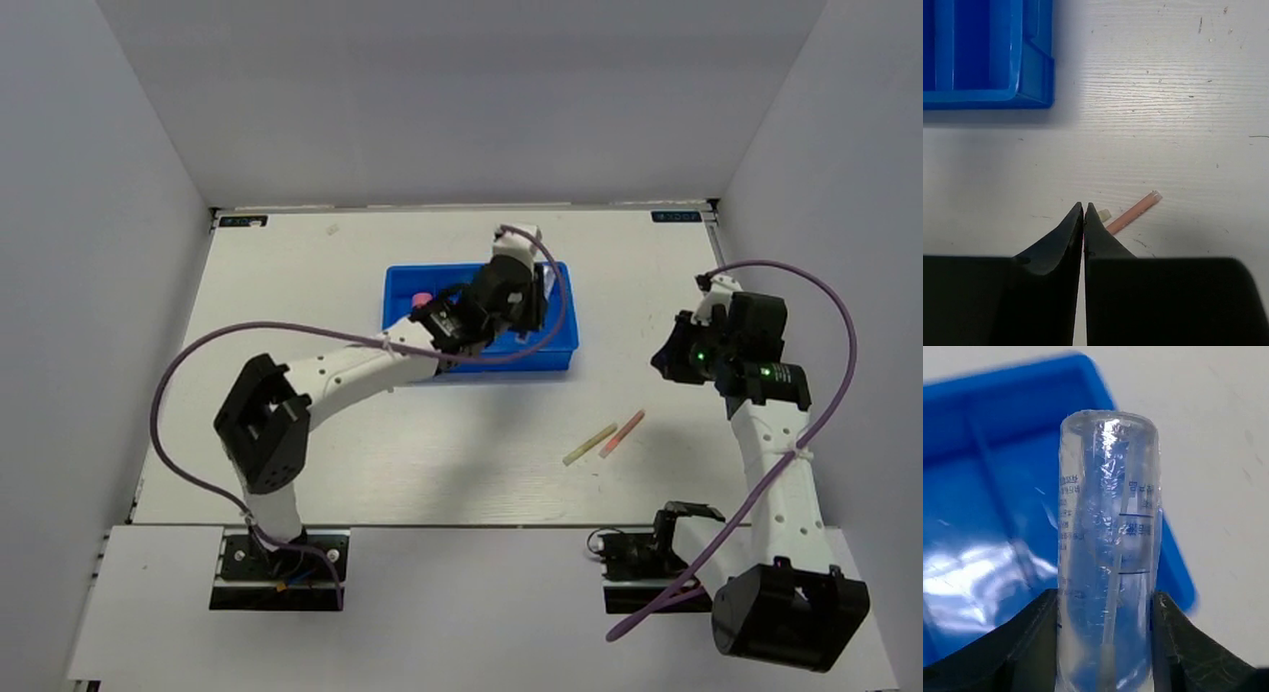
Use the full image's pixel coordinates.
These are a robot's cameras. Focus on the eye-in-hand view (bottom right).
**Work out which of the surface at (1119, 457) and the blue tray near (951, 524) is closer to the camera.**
the surface at (1119, 457)

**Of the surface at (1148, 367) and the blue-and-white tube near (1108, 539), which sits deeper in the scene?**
The surface at (1148, 367), I'd say.

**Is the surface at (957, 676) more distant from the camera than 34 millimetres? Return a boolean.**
True

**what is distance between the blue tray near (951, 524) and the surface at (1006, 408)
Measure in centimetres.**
Looks like 9.8 centimetres.

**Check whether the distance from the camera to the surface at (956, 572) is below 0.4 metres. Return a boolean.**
True

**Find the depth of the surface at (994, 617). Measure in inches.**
The depth is 12.3 inches.

